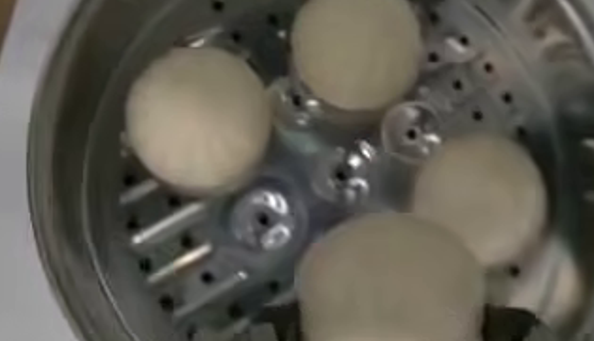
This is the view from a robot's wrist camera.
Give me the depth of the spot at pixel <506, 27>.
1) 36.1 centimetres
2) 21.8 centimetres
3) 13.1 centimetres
1) 36.1 centimetres
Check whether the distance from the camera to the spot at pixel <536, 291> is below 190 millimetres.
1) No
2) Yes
1) No
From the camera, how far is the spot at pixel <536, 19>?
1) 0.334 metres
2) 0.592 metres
1) 0.334 metres
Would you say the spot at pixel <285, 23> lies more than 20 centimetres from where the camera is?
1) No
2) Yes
2) Yes
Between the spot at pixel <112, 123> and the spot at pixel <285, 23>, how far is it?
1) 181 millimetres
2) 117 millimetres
2) 117 millimetres
